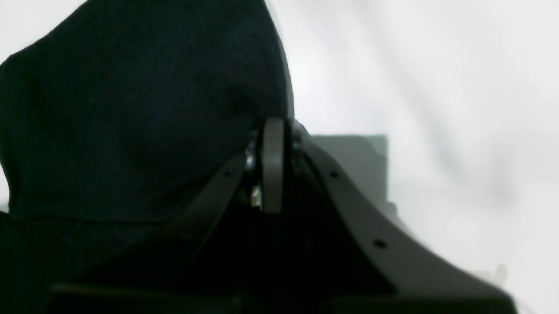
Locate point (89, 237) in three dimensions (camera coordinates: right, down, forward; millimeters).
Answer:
(-127, 53, 159)

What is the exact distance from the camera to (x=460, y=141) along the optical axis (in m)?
0.11

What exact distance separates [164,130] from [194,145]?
0.02 m

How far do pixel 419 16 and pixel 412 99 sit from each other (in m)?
0.04

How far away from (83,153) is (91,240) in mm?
58

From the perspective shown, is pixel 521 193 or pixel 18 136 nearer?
pixel 521 193

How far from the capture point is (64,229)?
162 millimetres

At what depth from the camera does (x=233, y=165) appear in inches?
3.62

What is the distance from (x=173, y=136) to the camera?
13.8cm

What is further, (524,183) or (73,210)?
(73,210)

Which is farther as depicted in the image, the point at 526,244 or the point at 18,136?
the point at 18,136

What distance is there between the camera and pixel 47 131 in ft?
0.50

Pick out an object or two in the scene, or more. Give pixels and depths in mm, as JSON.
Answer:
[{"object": "cloth", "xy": [139, 108], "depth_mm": 140}]

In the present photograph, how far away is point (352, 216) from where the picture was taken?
6.5 cm

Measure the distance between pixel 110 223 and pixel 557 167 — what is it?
245 millimetres

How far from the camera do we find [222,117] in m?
0.13

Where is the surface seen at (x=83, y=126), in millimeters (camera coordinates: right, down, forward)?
(-123, -19, 149)

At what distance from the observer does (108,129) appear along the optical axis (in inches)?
5.75
